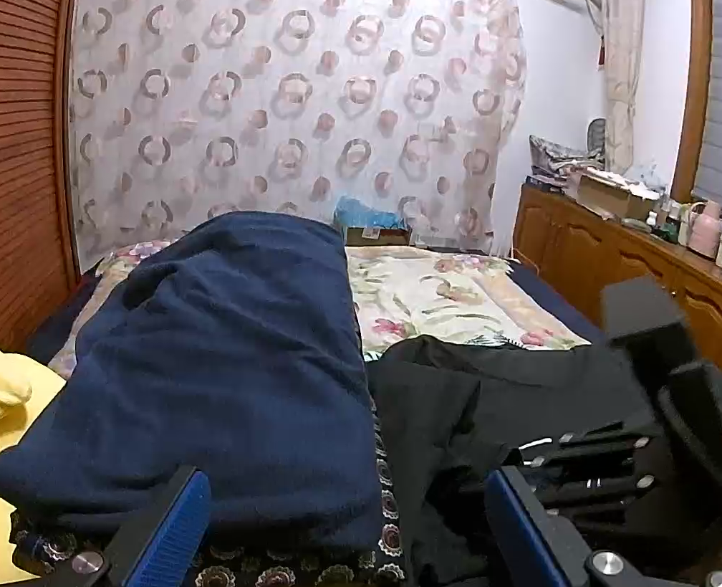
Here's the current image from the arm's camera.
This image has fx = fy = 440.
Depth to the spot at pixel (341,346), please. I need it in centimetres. 23.1 cm.
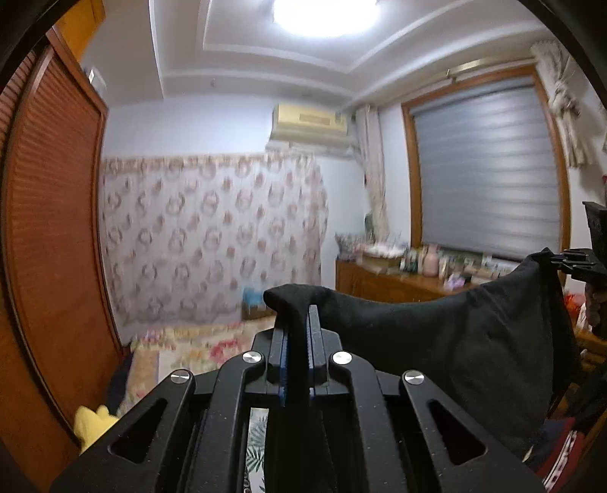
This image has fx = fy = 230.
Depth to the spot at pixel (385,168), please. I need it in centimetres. 227.2 cm.
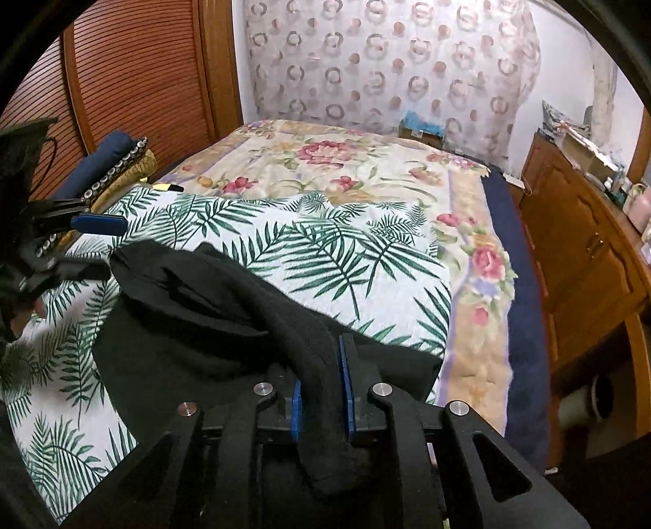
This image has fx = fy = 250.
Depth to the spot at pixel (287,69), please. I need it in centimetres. 162.7 cm.
